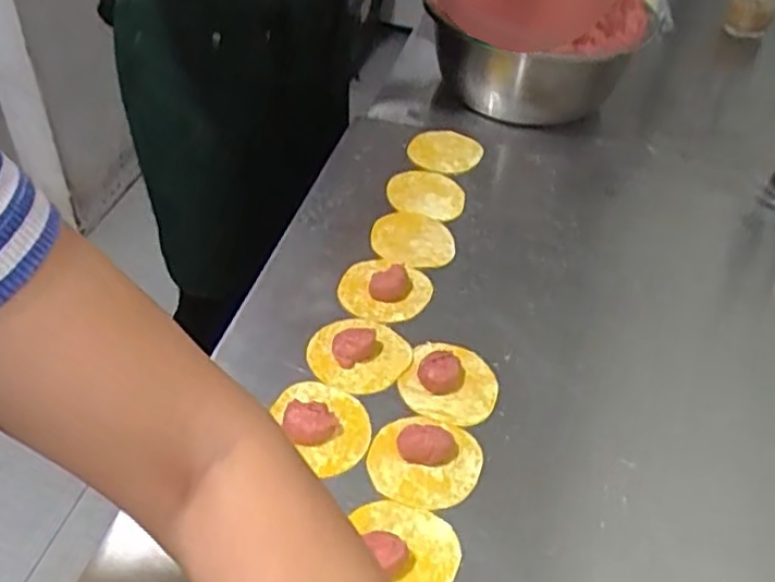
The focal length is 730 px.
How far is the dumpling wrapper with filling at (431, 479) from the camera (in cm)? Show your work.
Opposite edges: (365, 463), (483, 463)
Real size: about 9.0 cm
Apparent size = 483 - 365 = 118 px
Distance = focal length * real size / apparent size = 730 * 9.0 / 118 = 55.7 cm
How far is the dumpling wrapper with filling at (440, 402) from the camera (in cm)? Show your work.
Opposite edges: (398, 378), (494, 408)
Real size: about 8.4 cm
Apparent size = sqrt((494 - 398)^2 + (408 - 378)^2) = 101 px
Distance = focal length * real size / apparent size = 730 * 8.4 / 101 = 60.7 cm
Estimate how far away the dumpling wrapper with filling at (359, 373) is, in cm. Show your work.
Opposite edges: (305, 356), (411, 356)
Real size: about 9.2 cm
Apparent size = 411 - 305 = 106 px
Distance = focal length * real size / apparent size = 730 * 9.2 / 106 = 63.4 cm
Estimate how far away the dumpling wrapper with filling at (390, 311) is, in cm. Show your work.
Opposite edges: (339, 279), (427, 304)
Real size: about 8.6 cm
Apparent size = sqrt((427 - 339)^2 + (304 - 279)^2) = 91 px
Distance = focal length * real size / apparent size = 730 * 8.6 / 91 = 69.0 cm
